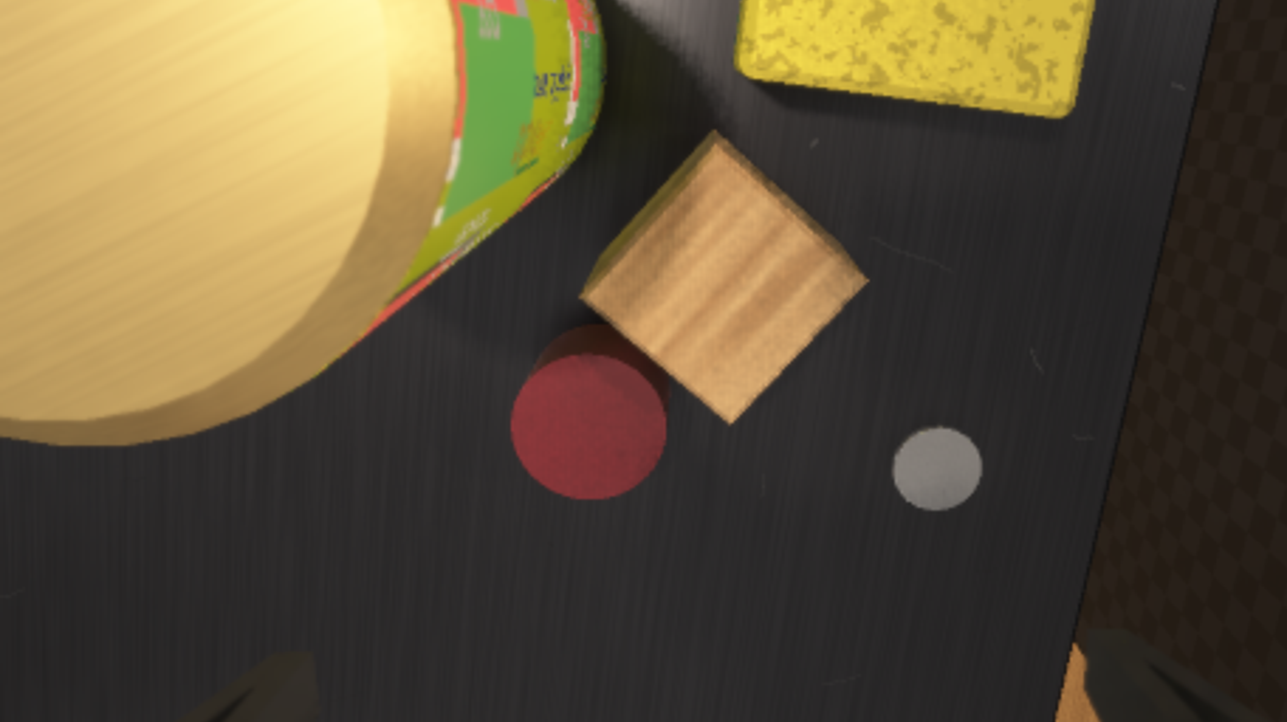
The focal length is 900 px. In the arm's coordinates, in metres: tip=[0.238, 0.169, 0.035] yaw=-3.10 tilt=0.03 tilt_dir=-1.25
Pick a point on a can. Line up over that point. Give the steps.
Can: at (244, 63)
Going straight down, the gripper lands at: (704, 331)
Offset right in the picture ≈ -0.034 m
Offset up in the picture ≈ 0.047 m
Picture right, in the arm's axes = (cos(yaw), sin(yaw)) = (cos(-3.10), sin(-3.10)) = (-0.999, -0.042)
Picture up, in the arm's axes = (-sin(yaw), cos(yaw)) = (0.042, -0.999)
Move = offset right × picture right + offset up × picture up = -0.034 × (-0.999, -0.042) + 0.047 × (0.042, -0.999) = (0.036, -0.046) m
Target = tip + move = (0.238, 0.169) + (0.036, -0.046) = (0.274, 0.123) m
Distance to move = √(0.036² + (-0.046)²) = 0.058 m
Lined up before the move (within 0.02 m)? 0.058 ≥ 0.02, so no
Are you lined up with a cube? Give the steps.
Cube: at (721, 277)
Going straight down, the gripper lands at: (704, 331)
Offset right in the picture ≈ 0.002 m
Offset up in the picture ≈ 0.010 m
Picture right, in the arm's axes = (cos(yaw), sin(yaw)) = (cos(-3.10), sin(-3.10)) = (-0.999, -0.042)
Picture up, in the arm's axes = (-sin(yaw), cos(yaw)) = (0.042, -0.999)
Move = offset right × picture right + offset up × picture up = 0.002 × (-0.999, -0.042) + 0.010 × (0.042, -0.999) = (-0.002, -0.010) m
Target = tip + move = (0.238, 0.169) + (-0.002, -0.010) = (0.236, 0.159) m
Distance to move = √((-0.002)² + (-0.010)²) = 0.010 m
Lined up (within 0.02 m)? 0.010 < 0.02, so yes
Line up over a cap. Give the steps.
Cap: at (591, 413)
Going straight down, the gripper lands at: (704, 331)
Offset right in the picture ≈ -0.024 m
Offset up in the picture ≈ -0.022 m
Picture right, in the arm's axes = (cos(yaw), sin(yaw)) = (cos(-3.10), sin(-3.10)) = (-0.999, -0.042)
Picture up, in the arm's axes = (-sin(yaw), cos(yaw)) = (0.042, -0.999)
Move = offset right × picture right + offset up × picture up = -0.024 × (-0.999, -0.042) + (-0.022) × (0.042, -0.999) = (0.023, 0.023) m
Target = tip + move = (0.238, 0.169) + (0.023, 0.023) = (0.261, 0.192) m
Distance to move = √(0.023² + 0.023²) = 0.033 m
Lined up before the move (within 0.02 m)? 0.033 ≥ 0.02, so no
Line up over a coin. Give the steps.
Coin: at (935, 466)
Going straight down, the gripper lands at: (704, 331)
Offset right in the picture ≈ 0.051 m
Offset up in the picture ≈ -0.044 m
Picture right, in the arm's axes = (cos(yaw), sin(yaw)) = (cos(-3.10), sin(-3.10)) = (-0.999, -0.042)
Picture up, in the arm's axes = (-sin(yaw), cos(yaw)) = (0.042, -0.999)
Move = offset right × picture right + offset up × picture up = 0.051 × (-0.999, -0.042) + (-0.044) × (0.042, -0.999) = (-0.053, 0.042) m
Target = tip + move = (0.238, 0.169) + (-0.053, 0.042) = (0.185, 0.211) m
Distance to move = √((-0.053)² + 0.042²) = 0.068 m
Lined up before the move (within 0.02 m)? 0.068 ≥ 0.02, so no
